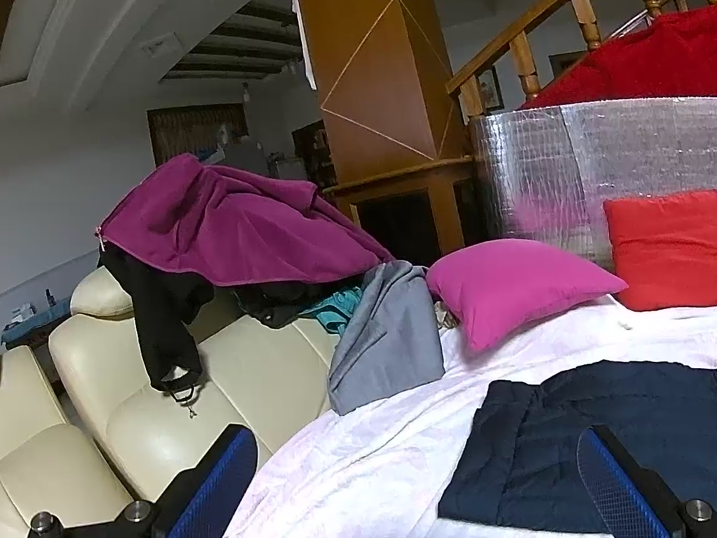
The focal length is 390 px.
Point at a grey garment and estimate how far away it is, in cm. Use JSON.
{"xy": [383, 339], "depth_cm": 86.5}
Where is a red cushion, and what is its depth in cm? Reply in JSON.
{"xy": [675, 250], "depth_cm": 89.8}
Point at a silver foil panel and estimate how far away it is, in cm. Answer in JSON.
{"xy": [637, 167], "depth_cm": 98.1}
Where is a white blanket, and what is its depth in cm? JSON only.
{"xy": [365, 491], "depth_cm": 54.4}
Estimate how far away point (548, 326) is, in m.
0.82
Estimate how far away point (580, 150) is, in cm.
104.0
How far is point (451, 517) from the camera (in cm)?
43.1
